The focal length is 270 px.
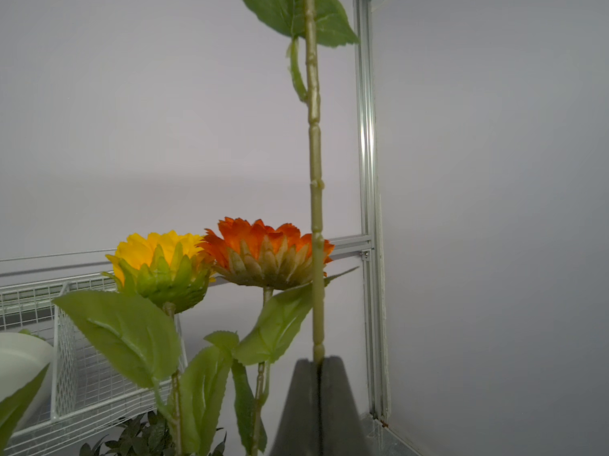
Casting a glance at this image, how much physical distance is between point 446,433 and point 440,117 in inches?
23.20

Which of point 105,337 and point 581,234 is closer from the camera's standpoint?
point 105,337

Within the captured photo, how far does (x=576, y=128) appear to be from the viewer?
0.352m

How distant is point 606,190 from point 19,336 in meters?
0.707

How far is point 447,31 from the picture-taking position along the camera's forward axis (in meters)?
0.485

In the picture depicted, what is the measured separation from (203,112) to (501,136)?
494 millimetres

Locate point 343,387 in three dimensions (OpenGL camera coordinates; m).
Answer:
(0.011, -0.040, -0.075)

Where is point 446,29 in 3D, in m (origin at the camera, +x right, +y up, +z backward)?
(0.264, 0.345, -0.485)

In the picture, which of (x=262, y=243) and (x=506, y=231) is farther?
(x=506, y=231)

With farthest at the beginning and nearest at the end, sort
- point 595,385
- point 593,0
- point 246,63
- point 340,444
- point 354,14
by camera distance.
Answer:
point 354,14
point 246,63
point 595,385
point 593,0
point 340,444

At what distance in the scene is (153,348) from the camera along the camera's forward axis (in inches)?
6.78

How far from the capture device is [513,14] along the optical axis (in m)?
0.399

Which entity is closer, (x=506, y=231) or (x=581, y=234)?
(x=581, y=234)

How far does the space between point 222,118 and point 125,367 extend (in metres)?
0.411

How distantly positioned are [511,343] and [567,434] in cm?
12.0

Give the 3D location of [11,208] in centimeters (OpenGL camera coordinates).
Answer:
(-35.9, 2.3, -34.2)

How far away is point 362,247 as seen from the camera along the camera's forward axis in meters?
0.652

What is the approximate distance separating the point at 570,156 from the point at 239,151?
506 millimetres

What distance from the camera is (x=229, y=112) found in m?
0.489

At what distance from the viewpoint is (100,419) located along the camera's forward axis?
0.290 metres

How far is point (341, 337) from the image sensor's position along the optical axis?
65.0 cm

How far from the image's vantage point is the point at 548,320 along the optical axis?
39.5 centimetres

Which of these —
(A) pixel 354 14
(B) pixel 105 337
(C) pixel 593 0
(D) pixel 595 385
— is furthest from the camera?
(A) pixel 354 14
